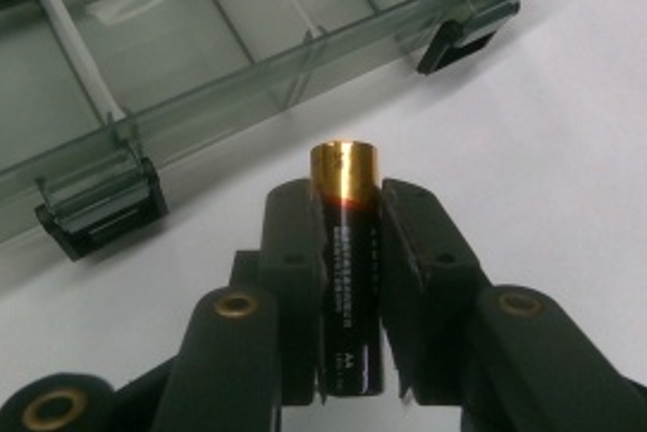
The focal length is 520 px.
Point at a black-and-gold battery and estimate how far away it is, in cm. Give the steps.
Pixel: (342, 161)
Edge pixels: (342, 141), (357, 393)
Apparent size = √((357 − 342)² + (393 − 141)²) = 252 px
Real size ≈ 4.4 cm
Depth = focal length × real size / apparent size = 520 × 4.4 / 252 = 9.1 cm
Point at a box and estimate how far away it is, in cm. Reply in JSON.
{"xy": [41, 44], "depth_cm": 14.8}
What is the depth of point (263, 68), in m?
0.116
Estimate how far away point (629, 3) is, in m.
0.206
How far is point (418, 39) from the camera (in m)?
0.158
